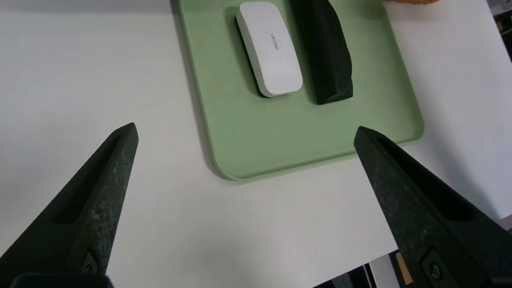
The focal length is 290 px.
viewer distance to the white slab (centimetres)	37
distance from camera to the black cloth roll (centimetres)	40
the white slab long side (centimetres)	13
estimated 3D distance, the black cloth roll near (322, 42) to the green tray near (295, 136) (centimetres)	14
